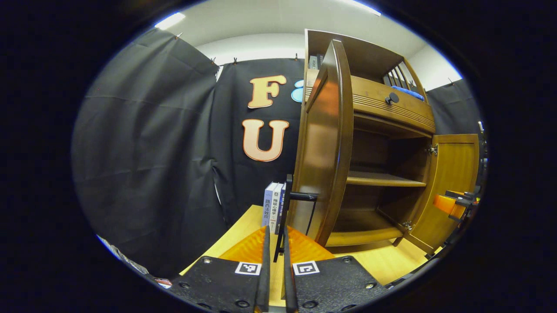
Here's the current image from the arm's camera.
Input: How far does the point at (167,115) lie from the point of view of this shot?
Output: 20.8 inches
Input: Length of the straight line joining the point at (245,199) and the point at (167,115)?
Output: 35.4 inches
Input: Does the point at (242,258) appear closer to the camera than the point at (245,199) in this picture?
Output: yes
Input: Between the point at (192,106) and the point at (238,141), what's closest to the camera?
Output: the point at (192,106)
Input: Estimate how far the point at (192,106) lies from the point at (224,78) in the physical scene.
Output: 18.5 inches
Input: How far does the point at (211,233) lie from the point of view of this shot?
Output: 34.3 inches
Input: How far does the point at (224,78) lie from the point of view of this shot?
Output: 37.2 inches
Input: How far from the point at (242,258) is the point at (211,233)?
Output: 43.9 inches
